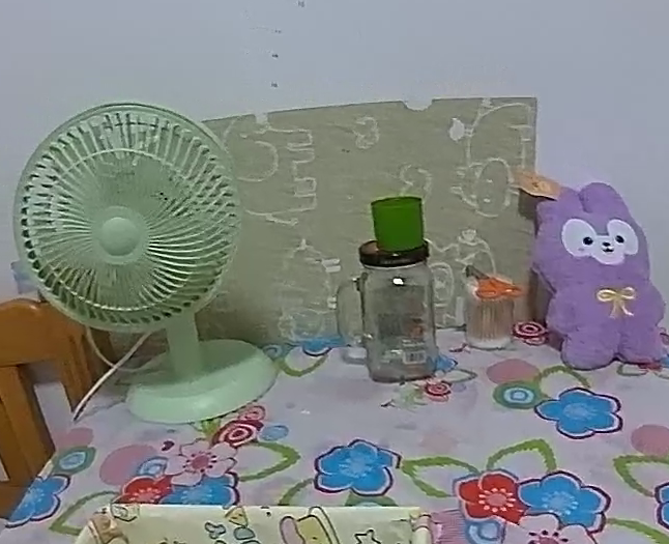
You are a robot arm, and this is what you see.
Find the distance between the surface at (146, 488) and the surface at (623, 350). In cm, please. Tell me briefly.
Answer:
A string stretched from the surface at (146, 488) to the surface at (623, 350) would measure 50 cm.
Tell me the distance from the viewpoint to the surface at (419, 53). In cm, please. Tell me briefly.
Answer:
Along the camera's viewing axis, the surface at (419, 53) is 70 cm out.
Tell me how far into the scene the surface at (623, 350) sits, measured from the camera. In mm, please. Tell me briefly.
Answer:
Relative to the camera, the surface at (623, 350) sits at a depth of 629 mm.
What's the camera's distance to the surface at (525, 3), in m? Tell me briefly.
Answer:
From where the picture was taken, the surface at (525, 3) is about 0.67 m away.
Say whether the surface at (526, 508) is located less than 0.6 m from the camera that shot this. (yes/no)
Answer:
yes
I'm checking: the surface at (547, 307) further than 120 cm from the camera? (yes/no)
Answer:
no
